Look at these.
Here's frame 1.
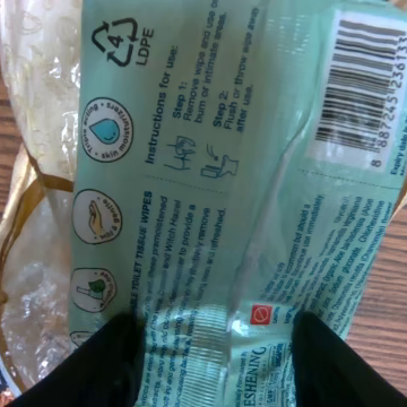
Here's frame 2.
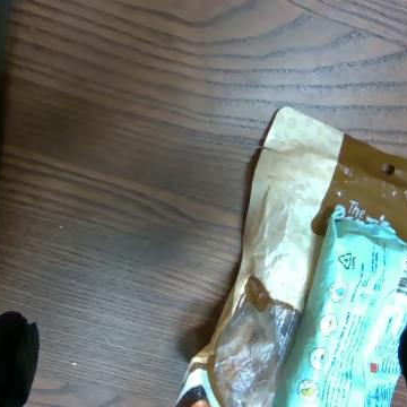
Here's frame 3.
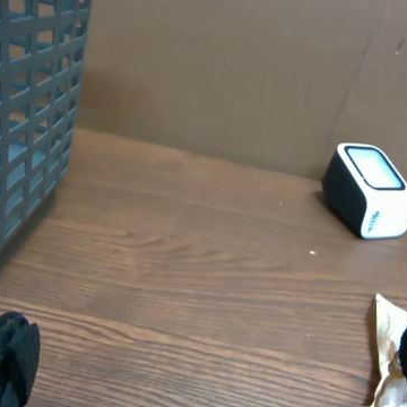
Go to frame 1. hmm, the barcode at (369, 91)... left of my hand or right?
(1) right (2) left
1

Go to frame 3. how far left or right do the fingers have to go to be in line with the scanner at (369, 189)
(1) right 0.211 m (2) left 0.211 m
1

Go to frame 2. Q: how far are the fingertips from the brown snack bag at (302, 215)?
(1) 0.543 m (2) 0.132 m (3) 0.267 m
2

